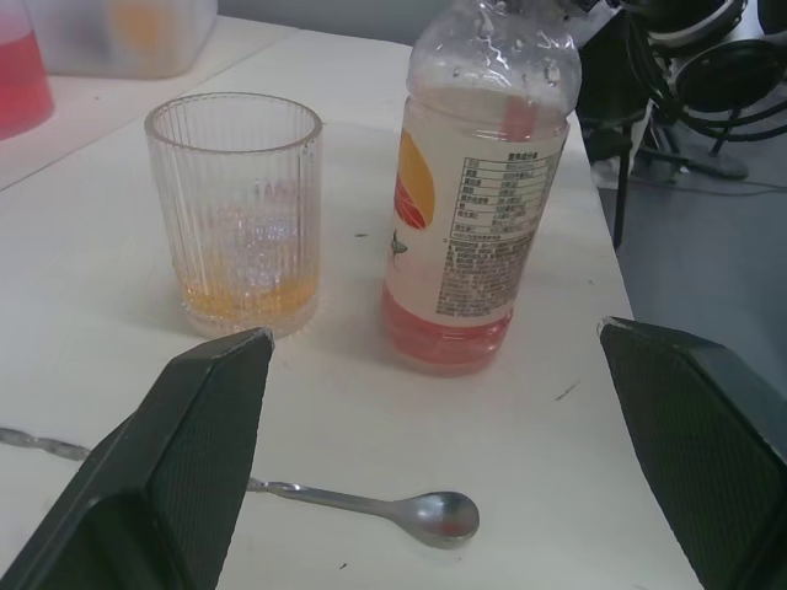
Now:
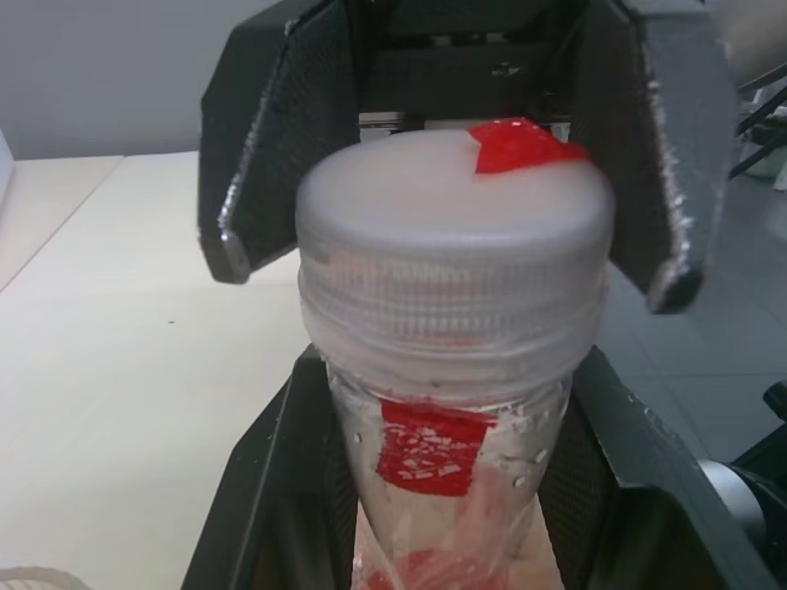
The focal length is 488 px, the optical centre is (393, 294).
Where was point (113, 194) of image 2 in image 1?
[288, 49]
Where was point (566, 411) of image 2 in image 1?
out of view
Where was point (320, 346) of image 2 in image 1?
out of view
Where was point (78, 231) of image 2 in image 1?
[259, 63]
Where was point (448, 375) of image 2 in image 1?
out of view
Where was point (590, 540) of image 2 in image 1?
on the gripper
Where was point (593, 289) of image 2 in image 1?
out of view
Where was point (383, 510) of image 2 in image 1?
out of view
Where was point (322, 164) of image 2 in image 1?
out of view
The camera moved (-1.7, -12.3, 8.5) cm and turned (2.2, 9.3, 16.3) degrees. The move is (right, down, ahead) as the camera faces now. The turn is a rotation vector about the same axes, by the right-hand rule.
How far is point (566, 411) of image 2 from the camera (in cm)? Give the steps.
In image 1: out of view, so can't triangulate
Depth by eye: about 6.4 cm
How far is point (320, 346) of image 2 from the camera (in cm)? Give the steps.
In image 1: out of view, so can't triangulate
Depth by eye: about 5.9 cm
